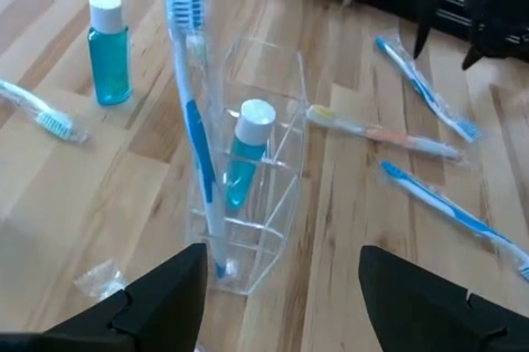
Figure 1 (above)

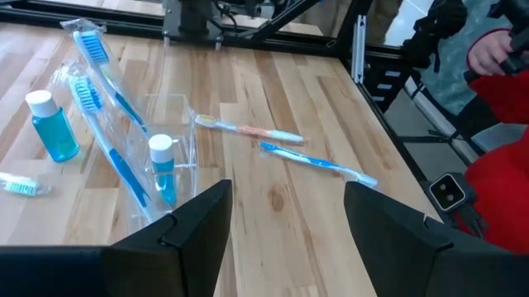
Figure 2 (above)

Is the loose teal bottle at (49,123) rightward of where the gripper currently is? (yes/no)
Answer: No.
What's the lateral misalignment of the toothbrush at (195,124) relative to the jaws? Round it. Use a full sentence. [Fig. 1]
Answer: The left/right displacement of the toothbrush at (195,124) relative to the tool tip is 4 centimetres to the left.
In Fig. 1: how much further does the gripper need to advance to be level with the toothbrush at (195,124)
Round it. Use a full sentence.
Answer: Along where the gripper points, the separation between its tips and the toothbrush at (195,124) is 11 centimetres.
